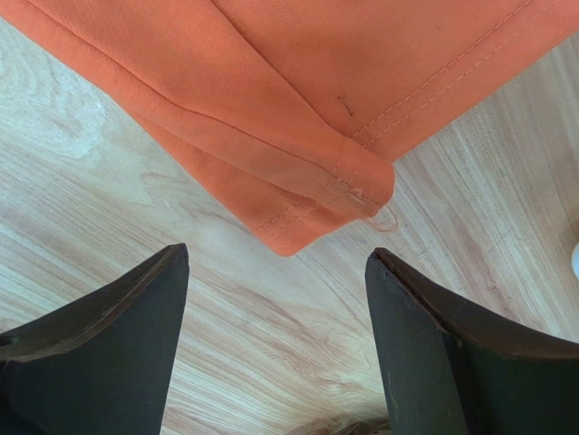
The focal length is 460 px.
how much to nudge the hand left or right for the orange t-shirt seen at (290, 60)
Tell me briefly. From here, 0.5 cm to the right.
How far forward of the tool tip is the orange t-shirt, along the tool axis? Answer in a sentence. I'd say 5.3 cm.
